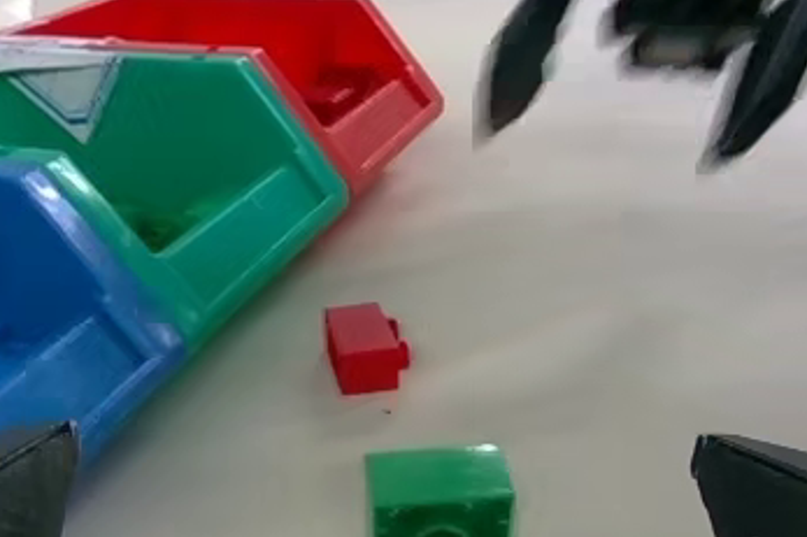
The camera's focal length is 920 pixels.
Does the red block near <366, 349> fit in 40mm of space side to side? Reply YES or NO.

YES.

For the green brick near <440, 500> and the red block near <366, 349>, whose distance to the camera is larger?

The red block.

